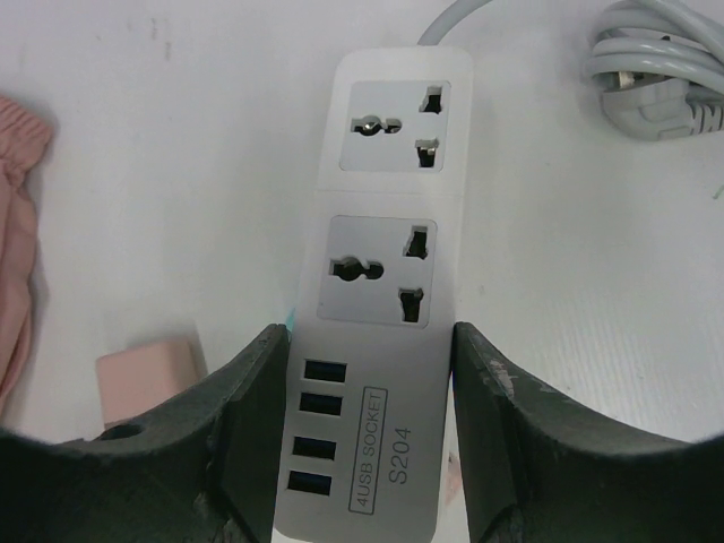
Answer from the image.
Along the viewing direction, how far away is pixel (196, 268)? I'd estimate 26.2 cm.
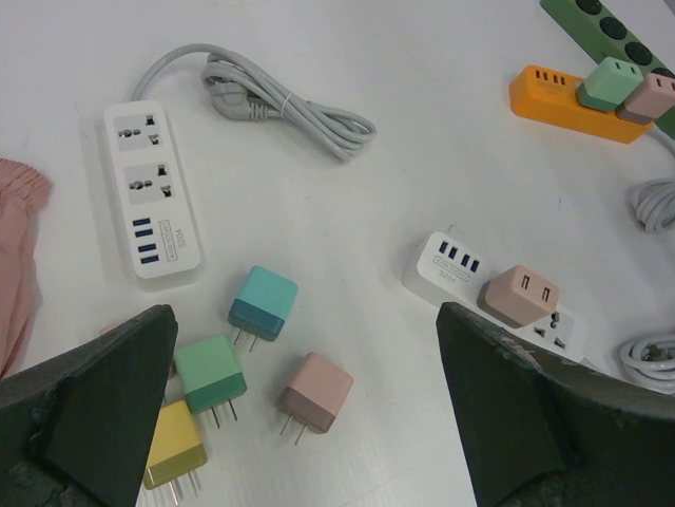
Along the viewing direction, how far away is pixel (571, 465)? I'd estimate 7.6 cm.
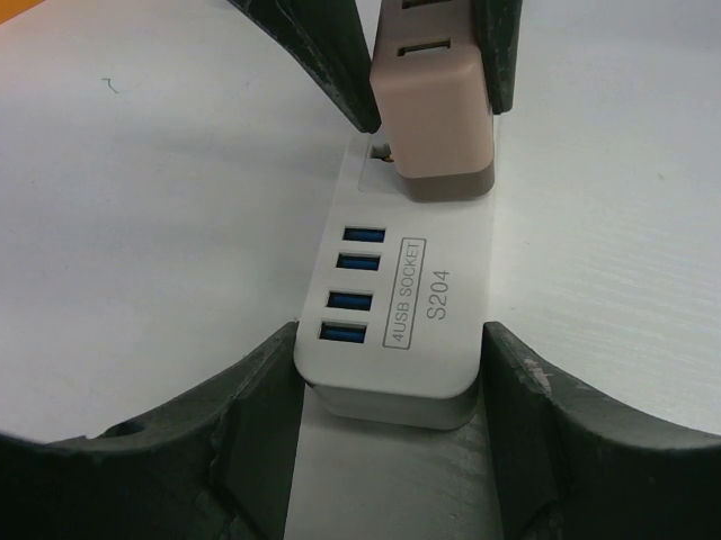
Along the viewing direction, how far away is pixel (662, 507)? I'd estimate 5.0 cm.
